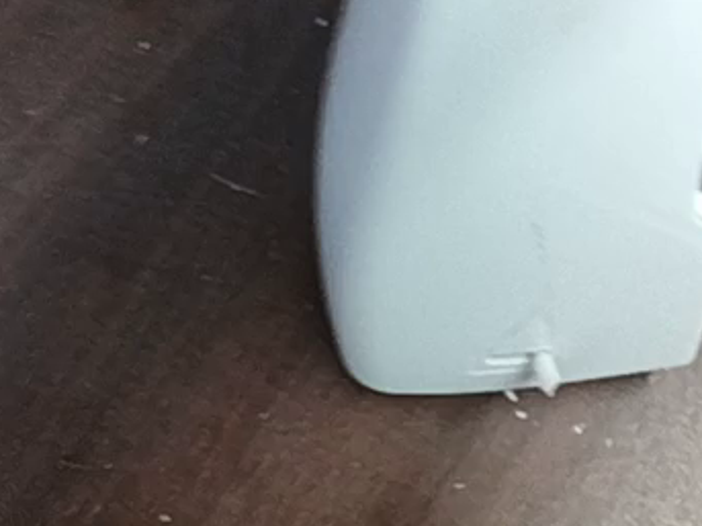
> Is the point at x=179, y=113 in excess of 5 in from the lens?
yes
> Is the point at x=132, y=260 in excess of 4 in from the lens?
yes
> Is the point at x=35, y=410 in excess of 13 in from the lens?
no
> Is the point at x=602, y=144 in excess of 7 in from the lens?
no
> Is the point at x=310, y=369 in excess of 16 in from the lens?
no
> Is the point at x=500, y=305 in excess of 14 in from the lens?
no
